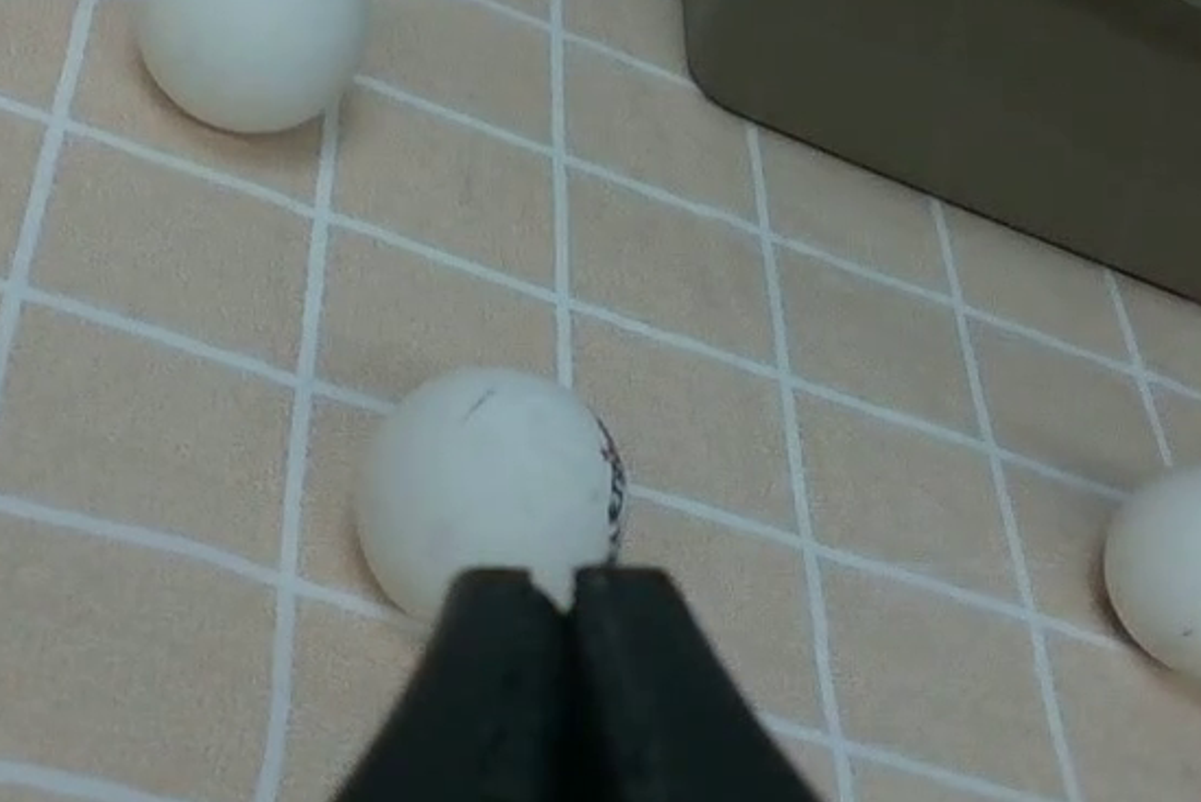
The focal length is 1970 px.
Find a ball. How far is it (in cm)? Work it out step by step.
Position in the image: (488, 486)
Endpoints: (353, 502), (623, 476)
Span in the image = √((623 − 353)² + (502 − 476)²) = 271 px
Real span ≈ 3.9 cm
Depth = focal length × real span / span in the image = 1970 × 3.9 / 271 = 28.4 cm
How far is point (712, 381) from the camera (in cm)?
36.3
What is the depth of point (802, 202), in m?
0.416
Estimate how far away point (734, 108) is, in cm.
42.2
